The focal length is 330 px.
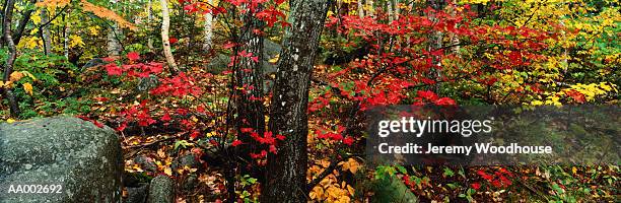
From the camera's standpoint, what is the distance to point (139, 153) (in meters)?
5.03

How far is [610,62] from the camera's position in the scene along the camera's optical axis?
8742 millimetres

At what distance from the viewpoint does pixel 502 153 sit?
21.0 feet

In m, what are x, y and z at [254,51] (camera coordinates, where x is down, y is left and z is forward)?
(-0.68, 0.76, 4.45)

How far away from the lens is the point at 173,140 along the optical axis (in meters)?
5.38

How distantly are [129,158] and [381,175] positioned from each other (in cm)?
361

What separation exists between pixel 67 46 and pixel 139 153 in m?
7.57

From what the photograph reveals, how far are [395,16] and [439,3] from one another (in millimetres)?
4760

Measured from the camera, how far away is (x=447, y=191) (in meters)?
5.48

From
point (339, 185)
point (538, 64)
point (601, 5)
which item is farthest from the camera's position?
point (601, 5)

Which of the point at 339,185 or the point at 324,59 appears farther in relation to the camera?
the point at 324,59

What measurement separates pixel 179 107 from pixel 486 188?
596 centimetres

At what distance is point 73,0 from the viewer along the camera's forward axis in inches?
297

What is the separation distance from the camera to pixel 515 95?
6.99 meters

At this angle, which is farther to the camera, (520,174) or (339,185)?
(520,174)

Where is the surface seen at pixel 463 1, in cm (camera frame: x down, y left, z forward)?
(-234, -357, 773)

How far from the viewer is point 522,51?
630cm

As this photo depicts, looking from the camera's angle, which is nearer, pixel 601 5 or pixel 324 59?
pixel 324 59

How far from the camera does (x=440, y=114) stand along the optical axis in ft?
18.0

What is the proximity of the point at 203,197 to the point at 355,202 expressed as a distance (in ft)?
6.88

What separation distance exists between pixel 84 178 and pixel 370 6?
32.9 feet

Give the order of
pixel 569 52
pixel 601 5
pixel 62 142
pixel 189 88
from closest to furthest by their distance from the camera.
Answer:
pixel 62 142
pixel 189 88
pixel 569 52
pixel 601 5

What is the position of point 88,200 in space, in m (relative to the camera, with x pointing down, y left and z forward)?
(0.96, 2.15, 3.21)
